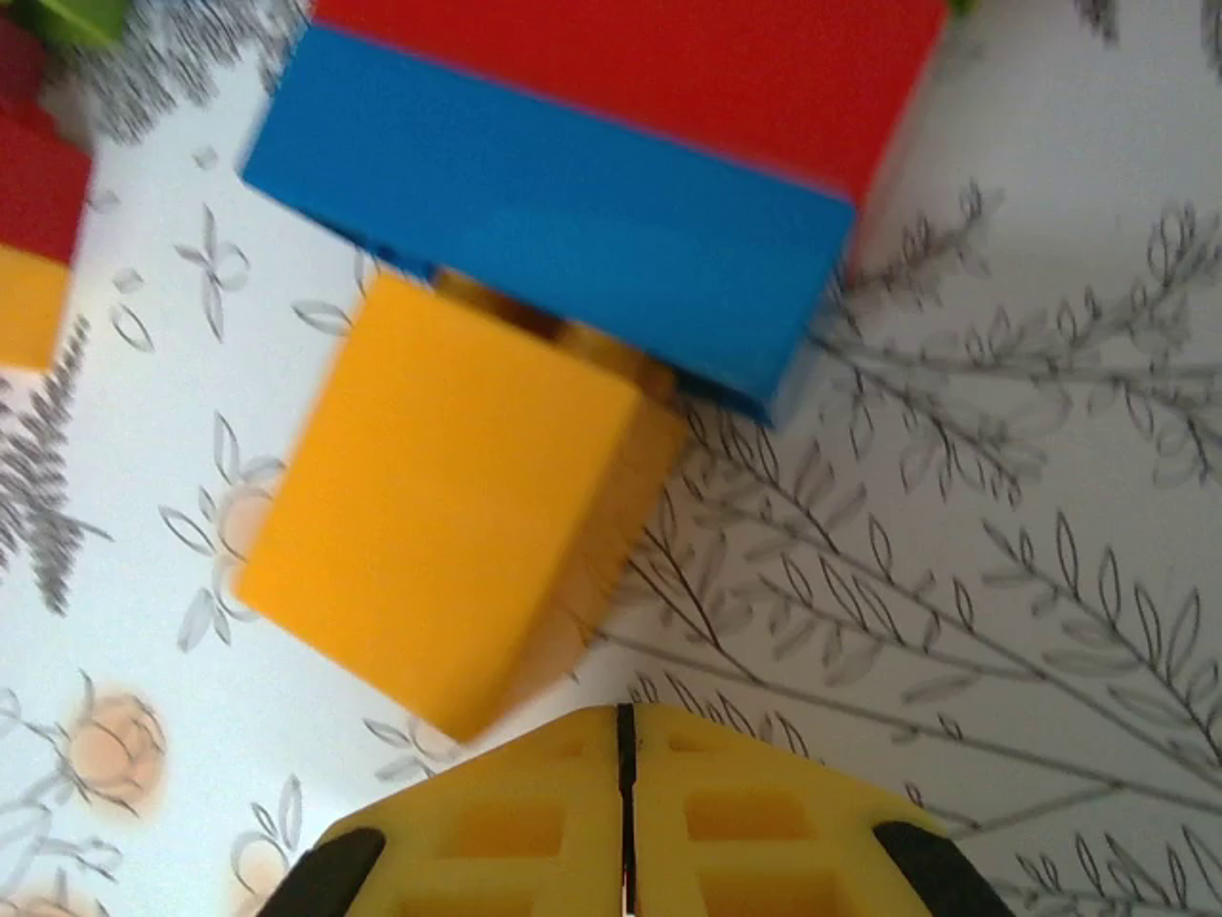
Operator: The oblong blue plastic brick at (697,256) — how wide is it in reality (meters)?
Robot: 0.018 meters
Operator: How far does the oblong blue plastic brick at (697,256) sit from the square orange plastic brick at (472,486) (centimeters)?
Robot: 3.0 centimeters
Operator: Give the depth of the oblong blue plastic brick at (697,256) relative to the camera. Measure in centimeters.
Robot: 6.8 centimeters
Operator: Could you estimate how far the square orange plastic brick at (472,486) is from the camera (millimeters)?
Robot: 72 millimeters
